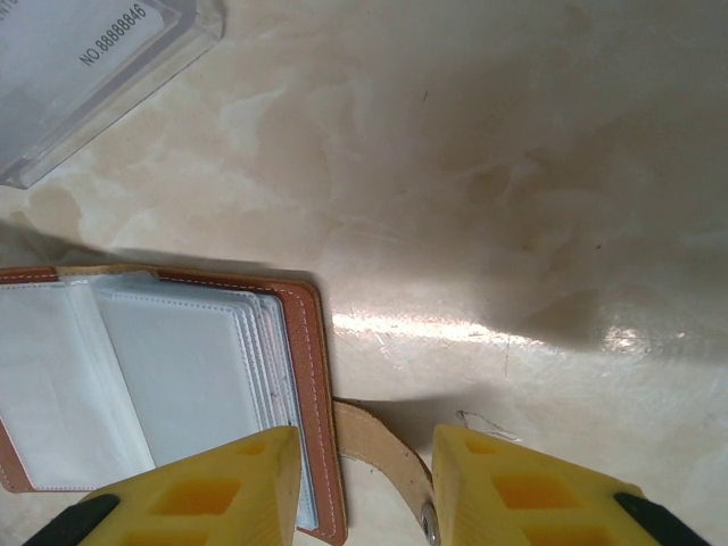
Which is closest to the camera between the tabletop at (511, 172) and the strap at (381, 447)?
Looks like the tabletop.
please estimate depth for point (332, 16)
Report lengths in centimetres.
Estimated at 9.7 centimetres.
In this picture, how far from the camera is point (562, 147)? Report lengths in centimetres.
That's 9.0 centimetres.
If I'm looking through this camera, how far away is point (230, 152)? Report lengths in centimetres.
The camera is 12.0 centimetres from point (230, 152).
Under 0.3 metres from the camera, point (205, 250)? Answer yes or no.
Yes.
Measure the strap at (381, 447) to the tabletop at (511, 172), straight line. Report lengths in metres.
Just about 0.091 metres.
